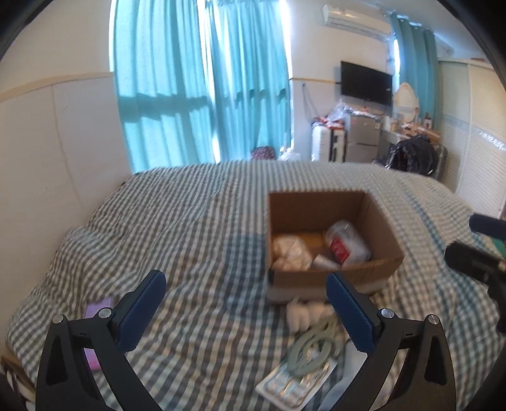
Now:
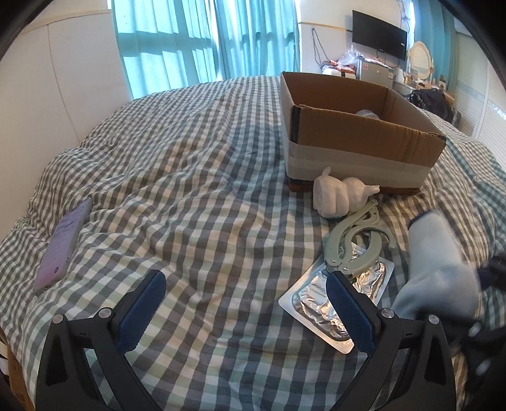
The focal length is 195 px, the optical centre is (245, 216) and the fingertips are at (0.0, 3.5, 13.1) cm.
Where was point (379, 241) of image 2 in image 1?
[328, 348]
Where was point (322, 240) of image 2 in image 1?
[287, 348]
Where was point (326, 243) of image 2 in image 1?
[290, 351]
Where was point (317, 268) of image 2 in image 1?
[281, 366]
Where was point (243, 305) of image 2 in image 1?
[235, 387]
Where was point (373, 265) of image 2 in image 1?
[319, 367]
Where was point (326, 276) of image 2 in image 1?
[285, 374]
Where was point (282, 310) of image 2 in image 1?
[258, 392]
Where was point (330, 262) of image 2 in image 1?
[290, 365]
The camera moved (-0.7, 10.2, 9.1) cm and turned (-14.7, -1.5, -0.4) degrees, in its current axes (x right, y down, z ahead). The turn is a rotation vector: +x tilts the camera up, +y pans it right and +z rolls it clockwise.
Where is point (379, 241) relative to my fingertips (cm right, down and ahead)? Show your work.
In image 1: (328, 348)
Lens distortion: large, but it has little effect on this depth
With the camera's turn undone = (328, 348) rotated by (14.7, 1.5, 0.4) degrees = (323, 286)
Parallax in x = 323 - 379 = -56 px
Pixels from centre = 323 - 245 = 78 px
Depth = (focal length * move right - pixels from centre * move ahead) / parallax = (195 * (-0.7) - 78 * 9.1) / (-56) = (-136.5 - 709.8) / (-56) = -846.3 / (-56) = 15.1 cm
Right of the camera ≈ 12.6 cm
Down from the camera ≈ 2.4 cm
Offset = (right, down, depth) - fingertips = (12.6, 2.4, 15.1) - (0.0, 3.5, 13.1) = (12.6, -1.1, 2.0) cm
If I closed now, would that point be between the fingertips? no
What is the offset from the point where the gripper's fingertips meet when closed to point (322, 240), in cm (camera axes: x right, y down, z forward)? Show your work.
In image 1: (287, 348)
Lens distortion: too large to triangulate
Depth by eye ≈ 17.3 cm
Right of the camera ≈ 7.3 cm
Down from the camera ≈ 2.3 cm
Offset = (right, down, depth) - fingertips = (7.3, 2.3, 17.3) - (0.0, 3.5, 13.1) = (7.3, -1.2, 4.2) cm
If I closed now, would that point be between the fingertips? no
